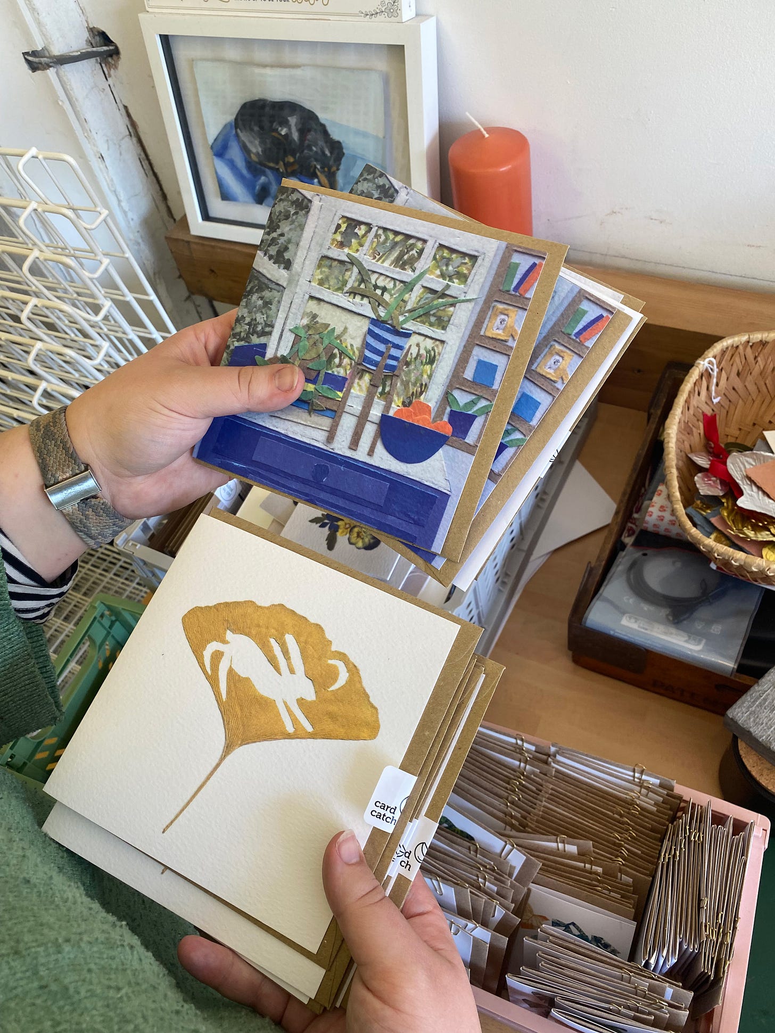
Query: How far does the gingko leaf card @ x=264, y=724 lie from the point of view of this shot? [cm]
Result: 40.7 cm
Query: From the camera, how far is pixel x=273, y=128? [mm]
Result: 599 mm
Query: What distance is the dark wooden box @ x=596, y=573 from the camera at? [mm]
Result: 567 mm
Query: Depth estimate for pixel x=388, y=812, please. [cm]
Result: 38.2 cm
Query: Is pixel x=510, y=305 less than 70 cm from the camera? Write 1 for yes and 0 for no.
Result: 1
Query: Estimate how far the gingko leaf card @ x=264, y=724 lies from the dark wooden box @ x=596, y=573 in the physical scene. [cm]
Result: 27.3 cm
